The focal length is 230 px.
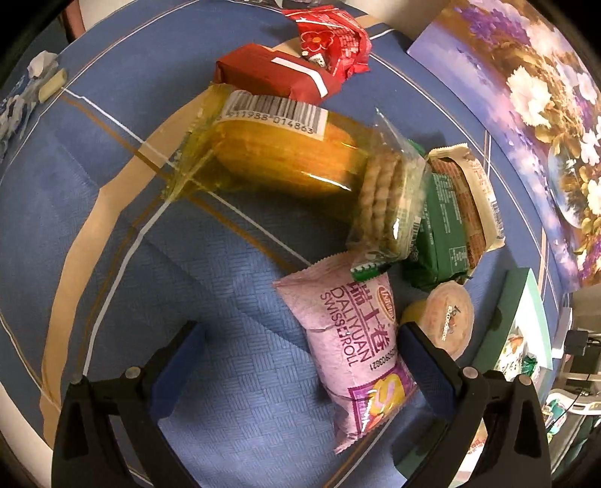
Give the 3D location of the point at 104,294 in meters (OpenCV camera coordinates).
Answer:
(-0.115, 0.022, 0.098)

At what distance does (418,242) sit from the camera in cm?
12.3

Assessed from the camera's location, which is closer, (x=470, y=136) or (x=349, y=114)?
(x=349, y=114)

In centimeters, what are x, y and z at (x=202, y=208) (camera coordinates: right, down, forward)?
(-5.3, -2.7, 11.7)

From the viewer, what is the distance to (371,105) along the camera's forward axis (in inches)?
6.04

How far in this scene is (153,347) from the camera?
0.102m

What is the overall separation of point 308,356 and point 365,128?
127 millimetres

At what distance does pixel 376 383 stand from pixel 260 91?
0.574 ft

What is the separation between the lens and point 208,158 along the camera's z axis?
0.334ft

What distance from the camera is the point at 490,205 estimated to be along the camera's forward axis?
123 millimetres

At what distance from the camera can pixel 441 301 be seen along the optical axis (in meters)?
0.106

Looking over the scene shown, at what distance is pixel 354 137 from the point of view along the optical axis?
97mm

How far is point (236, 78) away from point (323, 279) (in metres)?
0.136

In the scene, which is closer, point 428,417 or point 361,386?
point 361,386

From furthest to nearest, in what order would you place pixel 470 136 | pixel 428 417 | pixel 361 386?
pixel 470 136, pixel 428 417, pixel 361 386

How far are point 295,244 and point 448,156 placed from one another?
0.133m

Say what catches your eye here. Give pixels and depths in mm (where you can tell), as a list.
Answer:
- pink Swiss roll packet (349,338): 92 mm
- crinkled pouch (331,41)
- bar (274,77): 111 mm
- yellow-wrapped cake (278,158): 94 mm
- green packet (440,240): 122 mm

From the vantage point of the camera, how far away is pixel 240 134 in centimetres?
8.7
